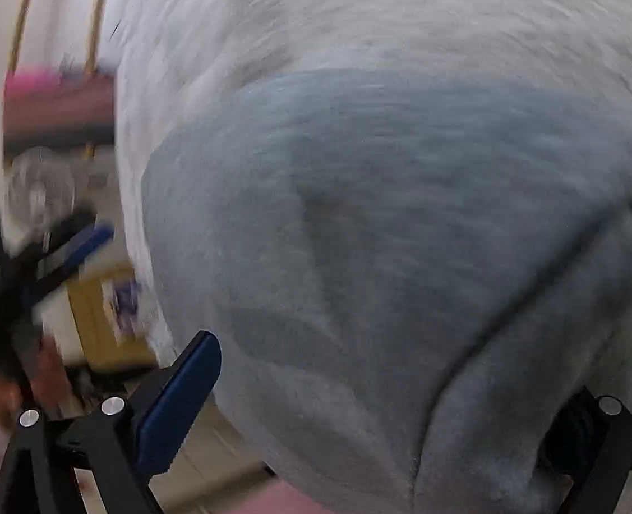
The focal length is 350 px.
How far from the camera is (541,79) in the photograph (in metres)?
0.089

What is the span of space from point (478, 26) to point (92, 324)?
5.840ft

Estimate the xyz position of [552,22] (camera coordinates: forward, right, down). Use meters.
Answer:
(0.078, 0.080, -0.082)

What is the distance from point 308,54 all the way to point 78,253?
20.8cm

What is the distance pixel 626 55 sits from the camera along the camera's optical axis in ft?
0.202

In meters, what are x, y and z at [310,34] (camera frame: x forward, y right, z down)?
(0.170, -0.007, -0.128)

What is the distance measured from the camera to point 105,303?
1.425 meters

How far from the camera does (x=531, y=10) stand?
0.082m

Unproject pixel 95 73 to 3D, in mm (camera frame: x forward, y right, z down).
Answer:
(1193, -1063, -814)

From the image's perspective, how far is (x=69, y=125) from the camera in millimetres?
1163

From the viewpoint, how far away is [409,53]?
0.127 metres

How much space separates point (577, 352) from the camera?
0.229ft

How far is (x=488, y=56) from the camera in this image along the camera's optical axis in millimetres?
101

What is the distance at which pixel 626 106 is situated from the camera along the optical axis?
0.067m

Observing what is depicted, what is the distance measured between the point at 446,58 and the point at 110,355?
1.752m

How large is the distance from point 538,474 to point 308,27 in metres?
0.237
